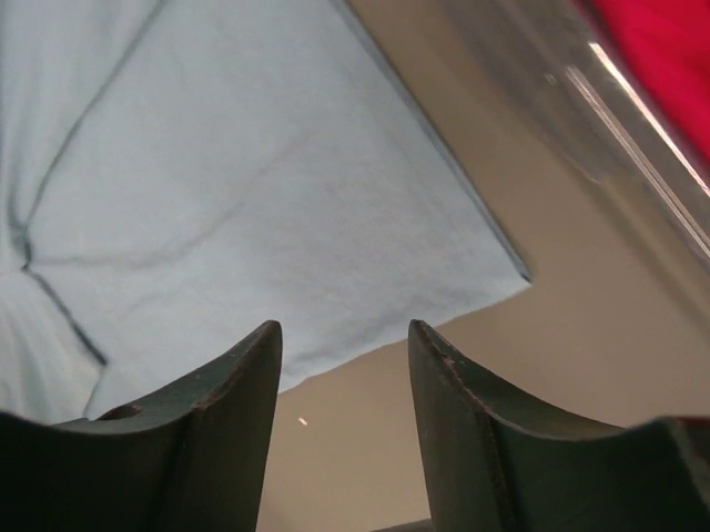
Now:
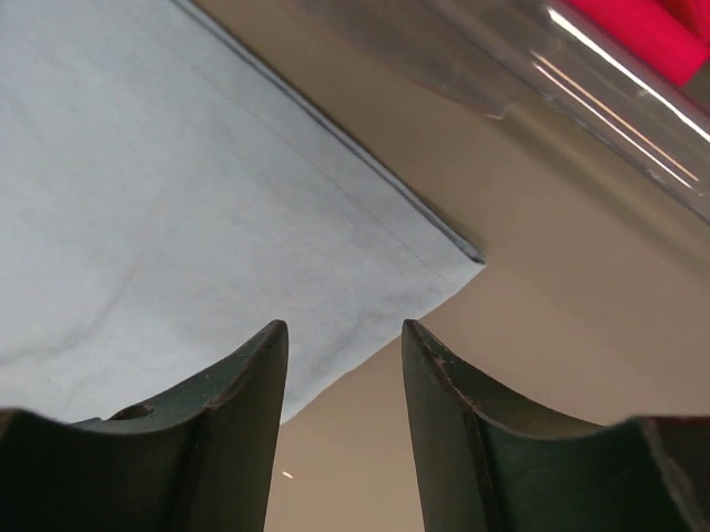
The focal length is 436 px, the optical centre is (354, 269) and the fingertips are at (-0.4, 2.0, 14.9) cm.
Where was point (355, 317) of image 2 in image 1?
[408, 300]
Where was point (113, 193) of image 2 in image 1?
[233, 147]
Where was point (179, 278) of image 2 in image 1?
[266, 231]
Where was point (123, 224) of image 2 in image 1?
[233, 175]
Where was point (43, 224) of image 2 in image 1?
[163, 157]
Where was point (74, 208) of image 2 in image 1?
[195, 151]
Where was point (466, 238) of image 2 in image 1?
[522, 259]
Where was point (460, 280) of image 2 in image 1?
[507, 291]
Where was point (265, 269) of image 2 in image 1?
[343, 242]
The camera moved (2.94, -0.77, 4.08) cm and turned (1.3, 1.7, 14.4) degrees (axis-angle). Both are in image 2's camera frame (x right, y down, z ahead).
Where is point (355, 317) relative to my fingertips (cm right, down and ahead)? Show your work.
Same point in image 1: (408, 300)
Lens distortion: small
Without the rotation = (408, 300) rotated by (-1.3, -1.7, -14.4) degrees = (402, 297)
Disparity in x = 402 - 355 = 47 px
Pixels from centre = 402 - 354 = 48 px
Depth = (focal length × move right - pixels from centre × move ahead) / disparity = (436 × 2.94 - 48 × 4.08) / 47 = (1281.84 - 195.84) / 47 = 1086 / 47 = 23.1 cm
Right of the camera = (x - centre x) × depth / focal length = (355 - 354) × 23.1 / 436 = 0.1 cm
Down from the camera = (y - centre y) × depth / focal length = (317 - 269) × 23.1 / 436 = 2.5 cm
From the fingertips = (right, down, depth) - fingertips = (0.1, 2.5, 23.1) - (-0.4, 2.0, 14.9) = (0.5, 0.5, 8.2) cm
Would the fingertips close on that exact spot? no
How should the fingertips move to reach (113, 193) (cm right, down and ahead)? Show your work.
Same point in image 1: (233, 147)
Lens distortion: small
Without the rotation = (233, 147) rotated by (-1.3, -1.7, -14.4) degrees = (194, 192)
Disparity in x = 194 - 113 = 81 px
Pixels from centre = 194 - 354 = -160 px
Depth = (focal length × move right - pixels from centre × move ahead) / disparity = (436 × 2.94 - (-160) × 4.08) / 81 = (1281.84 - (-652.8)) / 81 = 1934.64 / 81 = 23.9 cm
Right of the camera ≈ -13.4 cm
Down from the camera ≈ -4.2 cm
From the fingertips = (right, down, depth) - fingertips = (-13.4, -4.2, 23.9) - (-0.4, 2.0, 14.9) = (-13.0, -6.2, 9.0) cm
Would the fingertips close on that exact spot? no
